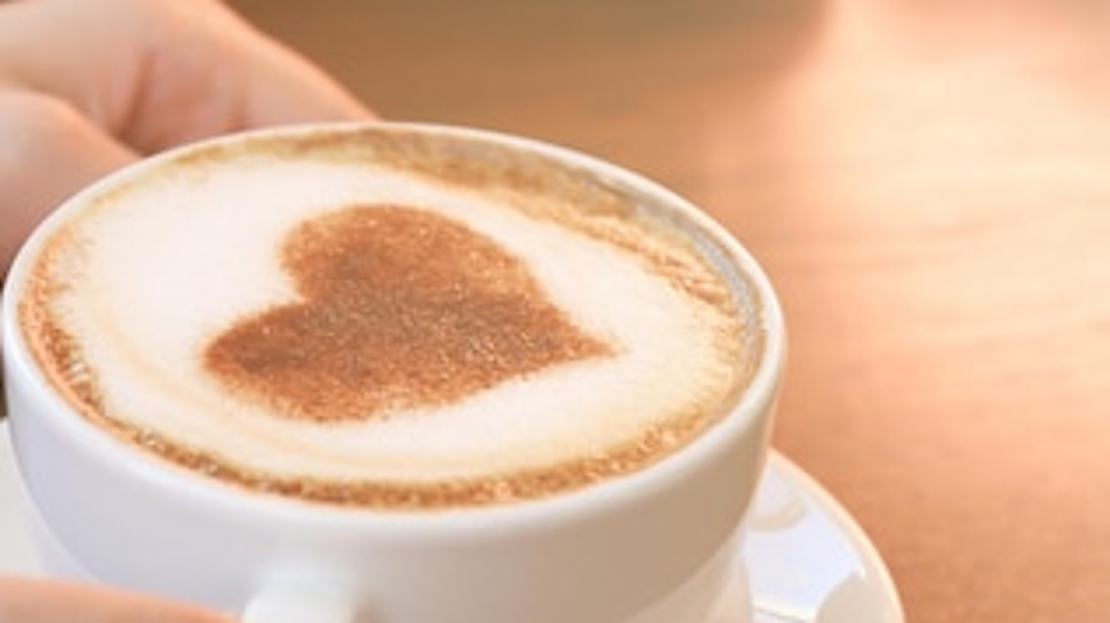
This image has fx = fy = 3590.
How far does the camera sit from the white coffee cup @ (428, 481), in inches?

19.6 in.

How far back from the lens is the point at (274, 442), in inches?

20.0 in.

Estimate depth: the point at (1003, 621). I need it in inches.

22.9 in.

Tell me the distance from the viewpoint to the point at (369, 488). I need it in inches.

19.5 in.

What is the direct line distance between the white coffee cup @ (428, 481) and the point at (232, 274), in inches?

2.6 in.

